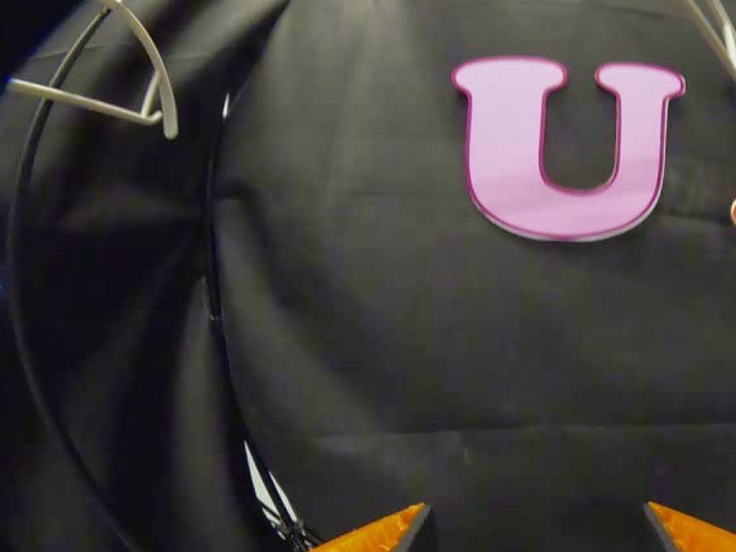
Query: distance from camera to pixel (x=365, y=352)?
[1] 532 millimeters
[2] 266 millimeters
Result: [1] 532 millimeters
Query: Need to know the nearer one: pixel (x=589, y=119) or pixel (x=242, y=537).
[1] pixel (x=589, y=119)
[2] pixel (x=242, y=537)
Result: [1] pixel (x=589, y=119)
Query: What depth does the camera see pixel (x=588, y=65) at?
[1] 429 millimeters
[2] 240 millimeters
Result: [1] 429 millimeters
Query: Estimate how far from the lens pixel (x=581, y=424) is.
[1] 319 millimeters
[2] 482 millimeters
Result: [2] 482 millimeters
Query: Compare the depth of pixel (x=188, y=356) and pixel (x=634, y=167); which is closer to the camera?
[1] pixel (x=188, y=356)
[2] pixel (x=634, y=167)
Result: [2] pixel (x=634, y=167)
